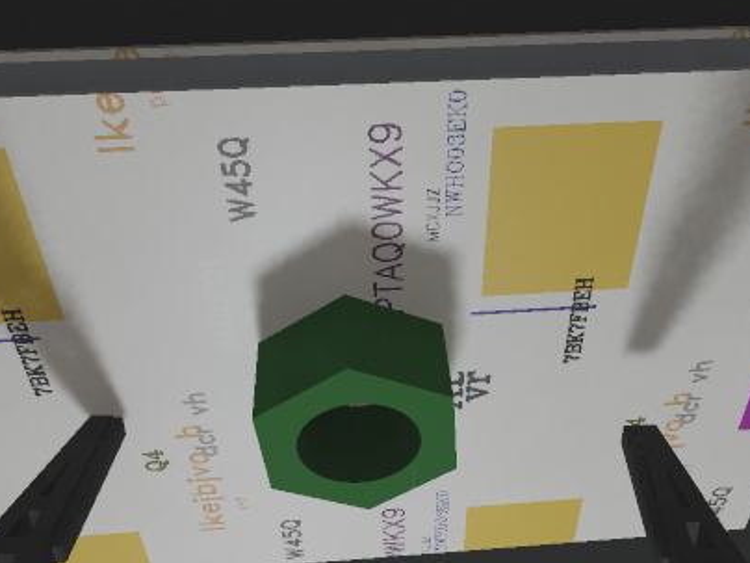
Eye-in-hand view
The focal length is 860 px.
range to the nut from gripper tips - 2 mm.
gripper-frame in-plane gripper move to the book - 6 mm to the left, 50 mm up.
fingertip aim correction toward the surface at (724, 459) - 73 mm to the right, 24 mm down.
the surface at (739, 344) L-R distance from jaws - 68 mm to the right.
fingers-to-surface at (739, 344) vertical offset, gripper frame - 11 mm up.
